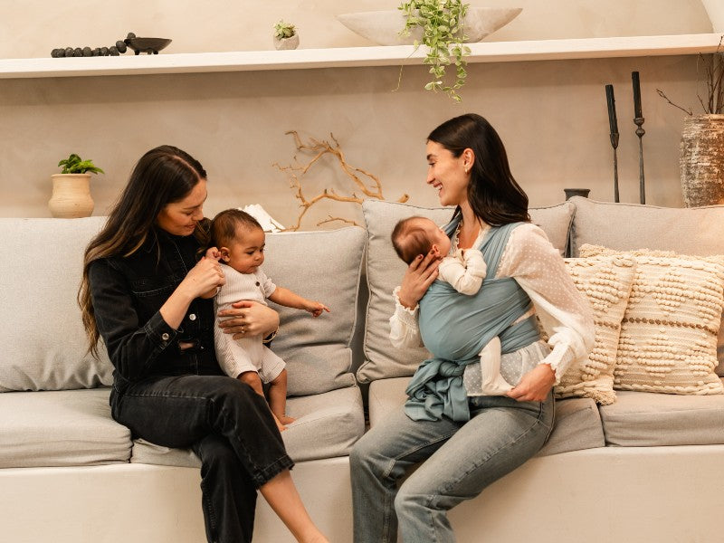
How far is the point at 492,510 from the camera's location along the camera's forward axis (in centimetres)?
198

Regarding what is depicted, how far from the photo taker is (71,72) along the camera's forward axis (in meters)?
2.78

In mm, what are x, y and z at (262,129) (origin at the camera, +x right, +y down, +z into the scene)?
(-379, -542, 2990)

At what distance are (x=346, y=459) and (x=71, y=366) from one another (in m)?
0.93

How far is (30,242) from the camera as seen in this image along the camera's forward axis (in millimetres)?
2443

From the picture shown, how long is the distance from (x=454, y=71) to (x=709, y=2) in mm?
987

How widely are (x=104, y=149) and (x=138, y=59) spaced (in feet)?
1.41

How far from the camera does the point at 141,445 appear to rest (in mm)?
2012

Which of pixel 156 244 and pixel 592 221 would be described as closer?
pixel 156 244

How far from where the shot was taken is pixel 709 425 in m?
2.01

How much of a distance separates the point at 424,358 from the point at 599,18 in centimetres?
153

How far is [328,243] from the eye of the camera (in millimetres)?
2516

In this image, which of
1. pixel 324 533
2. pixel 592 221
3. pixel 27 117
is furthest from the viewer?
pixel 27 117

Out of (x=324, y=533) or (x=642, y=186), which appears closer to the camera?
(x=324, y=533)

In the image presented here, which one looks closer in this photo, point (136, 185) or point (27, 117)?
point (136, 185)

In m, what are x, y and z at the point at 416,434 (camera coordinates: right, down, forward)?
(0.13, 0.40, 1.92)

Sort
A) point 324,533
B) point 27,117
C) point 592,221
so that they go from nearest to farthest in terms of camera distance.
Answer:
1. point 324,533
2. point 592,221
3. point 27,117

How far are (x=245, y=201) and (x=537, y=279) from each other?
147cm

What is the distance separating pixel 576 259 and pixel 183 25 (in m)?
1.72

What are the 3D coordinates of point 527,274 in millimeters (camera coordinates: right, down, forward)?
(392, 8, 1854)

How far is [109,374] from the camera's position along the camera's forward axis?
2.39 meters

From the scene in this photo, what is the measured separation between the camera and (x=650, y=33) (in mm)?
2998

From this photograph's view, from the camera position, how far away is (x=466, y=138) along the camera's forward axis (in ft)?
6.36
